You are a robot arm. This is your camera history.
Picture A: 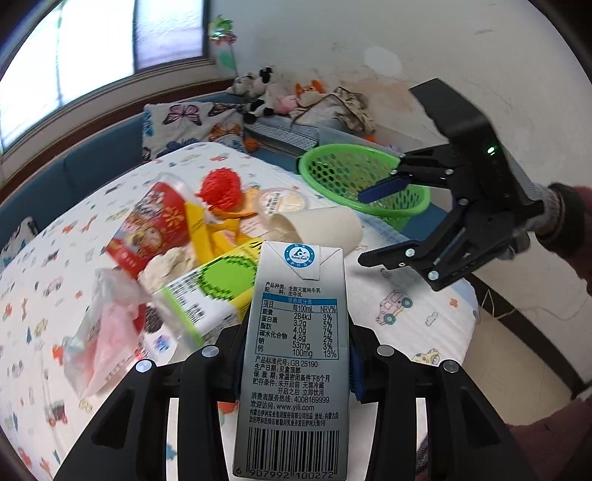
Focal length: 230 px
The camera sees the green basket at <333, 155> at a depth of 0.503 m.
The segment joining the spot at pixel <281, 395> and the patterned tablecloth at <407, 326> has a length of 0.175 m.
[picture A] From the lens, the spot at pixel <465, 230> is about 0.128 m away.
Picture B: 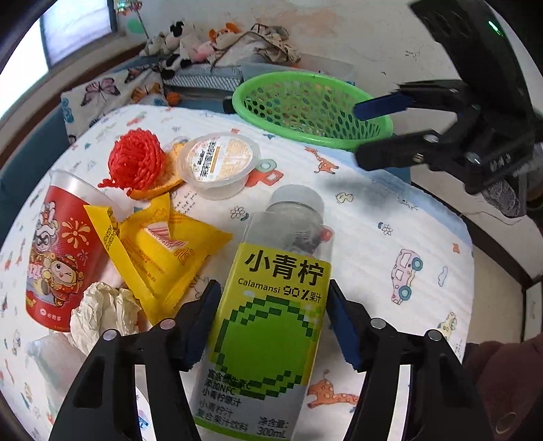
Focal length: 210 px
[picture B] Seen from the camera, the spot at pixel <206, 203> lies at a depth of 0.178 m.
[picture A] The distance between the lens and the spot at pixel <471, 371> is 0.703 m.
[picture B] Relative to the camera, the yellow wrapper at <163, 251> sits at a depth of 0.119 m.
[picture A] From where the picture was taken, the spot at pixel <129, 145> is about 0.860 m away.
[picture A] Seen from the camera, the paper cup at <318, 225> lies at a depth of 0.212 m.
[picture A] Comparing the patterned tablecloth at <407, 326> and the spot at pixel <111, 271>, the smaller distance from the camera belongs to the spot at pixel <111, 271>.
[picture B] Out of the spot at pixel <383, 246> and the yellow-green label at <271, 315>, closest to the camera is the yellow-green label at <271, 315>.
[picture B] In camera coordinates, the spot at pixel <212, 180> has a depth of 0.162 m.
